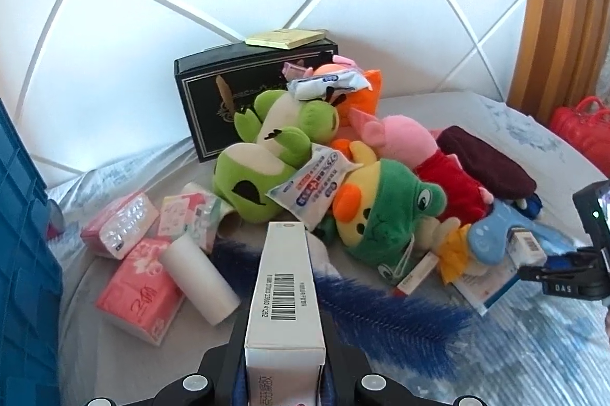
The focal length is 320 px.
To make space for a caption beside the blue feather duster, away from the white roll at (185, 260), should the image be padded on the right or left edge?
Right.
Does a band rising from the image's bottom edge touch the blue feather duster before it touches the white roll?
Yes.
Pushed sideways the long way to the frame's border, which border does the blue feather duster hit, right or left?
Left.
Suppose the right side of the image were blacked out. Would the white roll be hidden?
No.
